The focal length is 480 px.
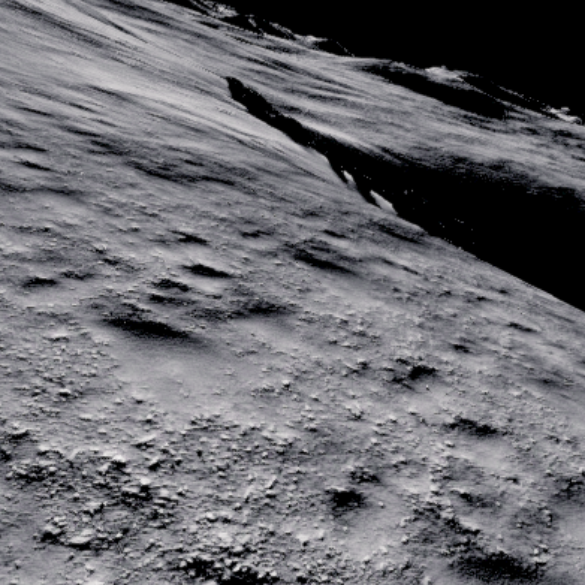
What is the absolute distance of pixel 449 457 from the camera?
4880 millimetres

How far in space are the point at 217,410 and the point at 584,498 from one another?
4.00m

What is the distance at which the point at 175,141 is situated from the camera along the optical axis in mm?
13466

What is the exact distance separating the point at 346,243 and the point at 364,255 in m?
0.54

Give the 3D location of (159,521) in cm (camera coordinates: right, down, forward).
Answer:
(-95, 163, 319)

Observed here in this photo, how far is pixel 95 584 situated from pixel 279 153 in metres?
16.6

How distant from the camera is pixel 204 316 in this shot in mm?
5870

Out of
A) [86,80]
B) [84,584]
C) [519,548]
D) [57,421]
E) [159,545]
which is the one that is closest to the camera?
[84,584]

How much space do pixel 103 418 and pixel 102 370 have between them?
0.65 m

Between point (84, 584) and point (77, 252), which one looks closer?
point (84, 584)

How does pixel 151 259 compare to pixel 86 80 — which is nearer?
pixel 151 259

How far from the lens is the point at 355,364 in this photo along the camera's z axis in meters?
5.97

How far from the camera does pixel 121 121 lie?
13519mm

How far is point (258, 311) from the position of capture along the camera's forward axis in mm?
6397

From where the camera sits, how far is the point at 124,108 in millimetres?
15160

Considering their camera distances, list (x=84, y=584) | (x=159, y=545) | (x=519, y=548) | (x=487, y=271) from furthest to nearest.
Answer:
(x=487, y=271) > (x=519, y=548) > (x=159, y=545) > (x=84, y=584)

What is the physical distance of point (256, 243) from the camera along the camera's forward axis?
8619 millimetres

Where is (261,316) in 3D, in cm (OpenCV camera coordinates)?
(-43, 34, 631)

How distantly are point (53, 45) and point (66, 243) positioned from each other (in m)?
18.9

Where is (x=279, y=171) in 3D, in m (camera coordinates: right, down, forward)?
(-0.42, -3.33, 14.15)

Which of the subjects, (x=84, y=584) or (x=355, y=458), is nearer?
(x=84, y=584)

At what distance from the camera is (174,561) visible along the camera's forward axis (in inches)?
116

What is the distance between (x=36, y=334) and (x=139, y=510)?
2.29 metres
